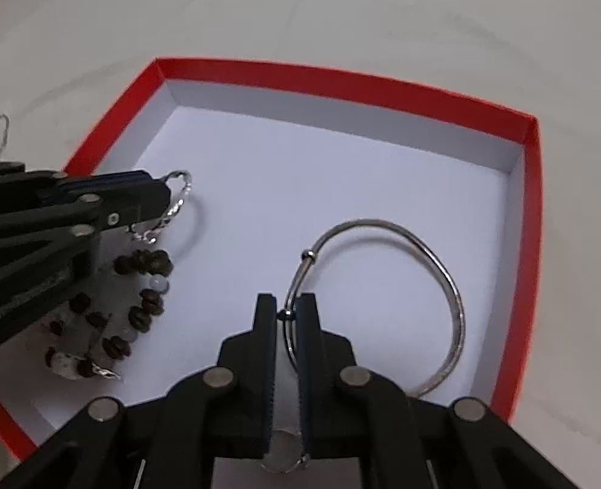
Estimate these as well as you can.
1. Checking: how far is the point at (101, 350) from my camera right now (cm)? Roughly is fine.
14 centimetres
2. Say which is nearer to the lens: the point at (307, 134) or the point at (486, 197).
the point at (486, 197)
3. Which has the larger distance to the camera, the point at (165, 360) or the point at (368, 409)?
the point at (165, 360)
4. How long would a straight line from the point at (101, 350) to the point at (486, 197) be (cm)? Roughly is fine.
19 centimetres
